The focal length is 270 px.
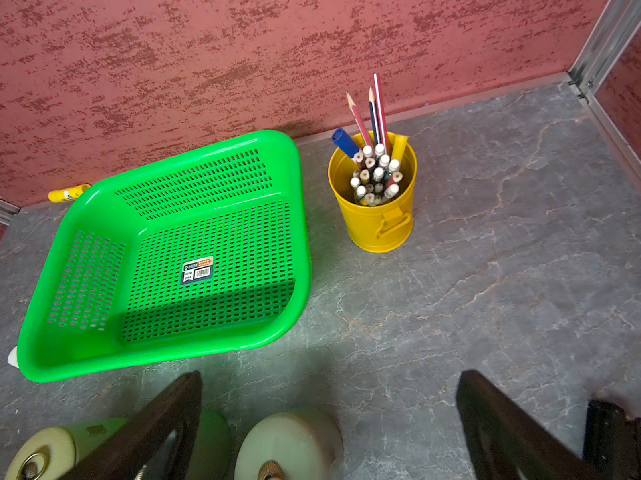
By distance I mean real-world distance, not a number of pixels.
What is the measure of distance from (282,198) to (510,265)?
0.324m

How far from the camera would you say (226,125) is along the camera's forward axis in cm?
48.6

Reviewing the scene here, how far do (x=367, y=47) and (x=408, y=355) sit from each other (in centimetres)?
39.0

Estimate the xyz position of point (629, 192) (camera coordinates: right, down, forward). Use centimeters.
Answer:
(36.7, -5.3, 31.3)

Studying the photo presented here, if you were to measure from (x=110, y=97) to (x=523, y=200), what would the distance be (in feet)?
2.040

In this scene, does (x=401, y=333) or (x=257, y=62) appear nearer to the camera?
(x=401, y=333)

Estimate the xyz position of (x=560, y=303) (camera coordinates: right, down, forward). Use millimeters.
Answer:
(261, 64, 290)

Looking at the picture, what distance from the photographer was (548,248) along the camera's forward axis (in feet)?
1.029

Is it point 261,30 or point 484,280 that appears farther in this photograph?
point 261,30

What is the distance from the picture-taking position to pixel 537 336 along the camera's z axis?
0.284 metres

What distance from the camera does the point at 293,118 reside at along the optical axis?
0.479 metres

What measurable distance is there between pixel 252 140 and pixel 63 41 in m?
0.271

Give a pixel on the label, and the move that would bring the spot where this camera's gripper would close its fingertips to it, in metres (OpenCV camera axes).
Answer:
(198,271), offset (-0.193, -0.005, 0.328)

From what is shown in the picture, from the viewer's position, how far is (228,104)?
1.475ft

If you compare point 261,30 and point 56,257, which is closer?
point 261,30

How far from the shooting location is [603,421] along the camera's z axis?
230 millimetres

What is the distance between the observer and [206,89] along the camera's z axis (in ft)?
1.394

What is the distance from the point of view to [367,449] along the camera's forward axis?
28.5 cm
